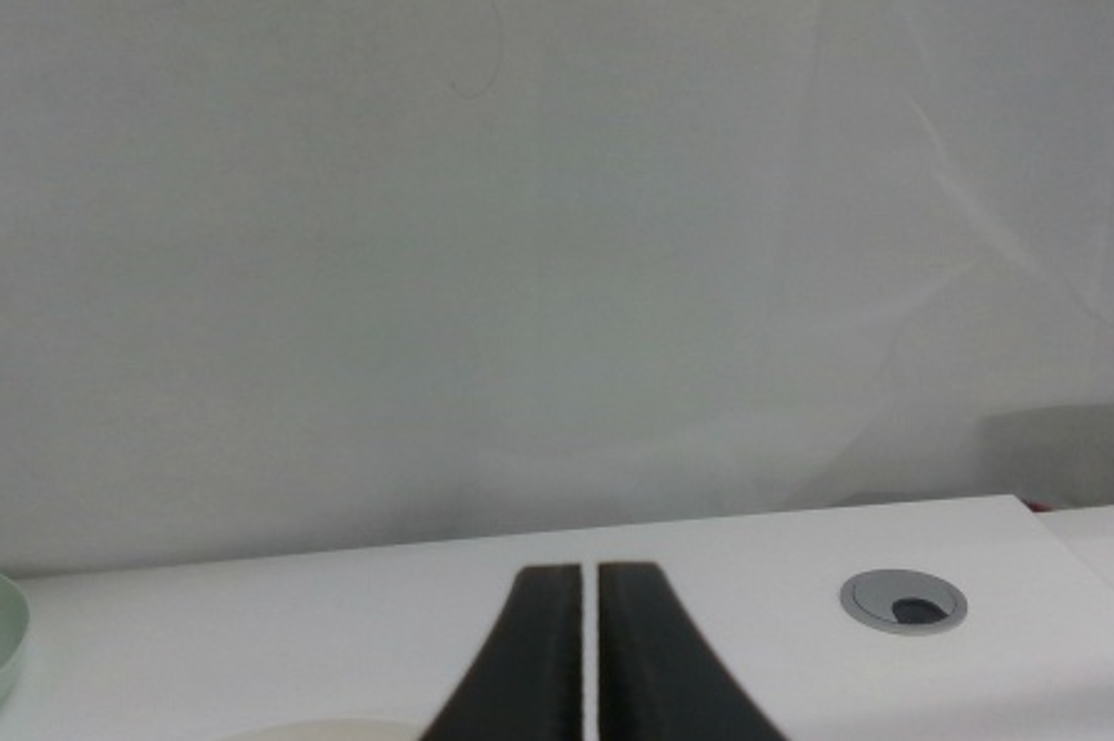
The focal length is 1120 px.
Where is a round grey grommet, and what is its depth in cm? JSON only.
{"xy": [906, 602], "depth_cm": 53.5}
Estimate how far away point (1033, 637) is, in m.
0.506
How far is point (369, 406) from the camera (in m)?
0.610
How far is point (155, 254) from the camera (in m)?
0.570
